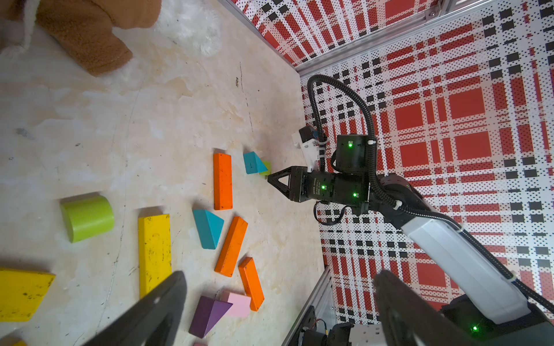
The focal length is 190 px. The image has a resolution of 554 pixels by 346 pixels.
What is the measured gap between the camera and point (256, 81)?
471 mm

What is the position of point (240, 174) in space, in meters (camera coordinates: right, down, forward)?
(-0.076, 0.006, 0.381)

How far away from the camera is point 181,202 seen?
0.885 ft

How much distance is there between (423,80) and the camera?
59.4 cm

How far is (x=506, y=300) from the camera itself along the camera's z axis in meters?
0.266

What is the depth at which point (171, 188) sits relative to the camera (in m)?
0.260

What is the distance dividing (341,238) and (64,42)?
783mm

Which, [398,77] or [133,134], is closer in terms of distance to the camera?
[133,134]

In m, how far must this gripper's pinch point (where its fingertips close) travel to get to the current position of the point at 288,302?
0.461

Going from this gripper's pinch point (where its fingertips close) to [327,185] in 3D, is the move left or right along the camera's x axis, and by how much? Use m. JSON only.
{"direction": "right", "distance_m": 0.093}

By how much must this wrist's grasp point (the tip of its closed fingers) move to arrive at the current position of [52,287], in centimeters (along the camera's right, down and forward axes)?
(-19.0, 4.1, 6.7)

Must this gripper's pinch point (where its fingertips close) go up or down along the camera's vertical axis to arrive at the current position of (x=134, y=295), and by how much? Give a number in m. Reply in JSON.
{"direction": "down", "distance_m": 0.076}

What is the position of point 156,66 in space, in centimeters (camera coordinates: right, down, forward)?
(-16.5, -13.2, 26.1)

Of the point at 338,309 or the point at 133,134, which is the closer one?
the point at 133,134

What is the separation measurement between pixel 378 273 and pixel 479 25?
0.783 metres

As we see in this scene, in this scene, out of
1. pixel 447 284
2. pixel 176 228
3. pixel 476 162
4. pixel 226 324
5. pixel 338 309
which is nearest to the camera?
pixel 176 228

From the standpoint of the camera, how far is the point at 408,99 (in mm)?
615

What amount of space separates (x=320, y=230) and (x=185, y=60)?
26.72 inches

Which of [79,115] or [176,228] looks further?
[176,228]

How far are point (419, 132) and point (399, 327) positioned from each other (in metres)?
0.674

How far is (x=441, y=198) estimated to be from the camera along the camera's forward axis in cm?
58.5

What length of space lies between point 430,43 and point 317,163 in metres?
0.530

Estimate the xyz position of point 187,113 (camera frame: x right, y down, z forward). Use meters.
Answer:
(-0.139, -0.082, 0.293)

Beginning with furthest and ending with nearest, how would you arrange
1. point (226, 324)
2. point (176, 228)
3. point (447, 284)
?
1. point (447, 284)
2. point (226, 324)
3. point (176, 228)

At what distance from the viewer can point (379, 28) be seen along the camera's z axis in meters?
0.606

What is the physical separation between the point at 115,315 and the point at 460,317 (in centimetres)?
46.5

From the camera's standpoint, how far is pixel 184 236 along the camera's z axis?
268 millimetres
